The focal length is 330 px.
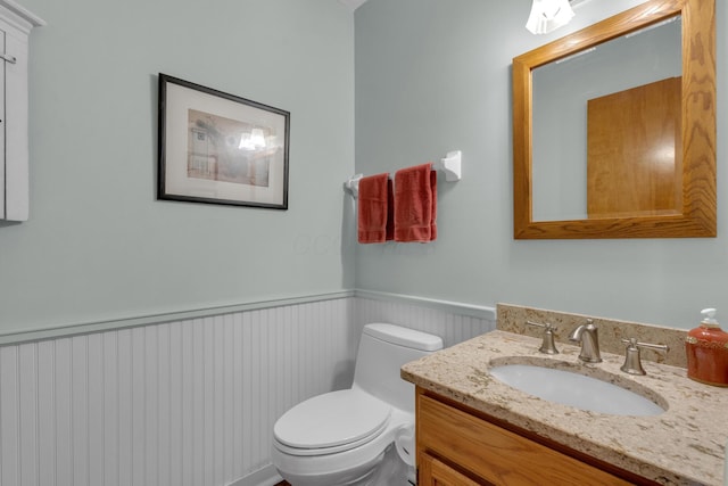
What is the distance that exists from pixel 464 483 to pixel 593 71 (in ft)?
4.25

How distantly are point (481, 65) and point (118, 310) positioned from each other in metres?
1.74

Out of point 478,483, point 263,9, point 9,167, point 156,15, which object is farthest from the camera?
point 263,9

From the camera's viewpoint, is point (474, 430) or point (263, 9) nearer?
point (474, 430)

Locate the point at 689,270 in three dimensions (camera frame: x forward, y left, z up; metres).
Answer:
(0.92, -0.92, -0.08)

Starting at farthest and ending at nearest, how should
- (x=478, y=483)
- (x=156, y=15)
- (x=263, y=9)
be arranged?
(x=263, y=9), (x=156, y=15), (x=478, y=483)

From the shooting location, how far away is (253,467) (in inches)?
61.1

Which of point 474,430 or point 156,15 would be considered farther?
point 156,15

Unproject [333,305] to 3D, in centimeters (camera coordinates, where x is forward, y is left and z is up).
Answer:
(189, 17, -36)

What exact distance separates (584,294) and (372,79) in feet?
4.98

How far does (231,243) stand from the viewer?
1508mm

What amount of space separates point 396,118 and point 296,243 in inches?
33.2

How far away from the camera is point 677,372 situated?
874mm

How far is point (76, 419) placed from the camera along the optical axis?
114 cm

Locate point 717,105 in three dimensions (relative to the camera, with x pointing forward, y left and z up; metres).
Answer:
(0.87, -0.94, 0.37)

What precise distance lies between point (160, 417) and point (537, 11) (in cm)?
205

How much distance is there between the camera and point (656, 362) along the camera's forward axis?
3.09 feet

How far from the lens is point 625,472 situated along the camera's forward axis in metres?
0.56

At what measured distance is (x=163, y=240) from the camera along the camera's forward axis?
133cm

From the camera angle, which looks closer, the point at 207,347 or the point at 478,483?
the point at 478,483

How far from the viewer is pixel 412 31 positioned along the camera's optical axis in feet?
5.45

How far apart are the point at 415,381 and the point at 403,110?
134 centimetres

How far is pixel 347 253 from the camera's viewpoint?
196 centimetres
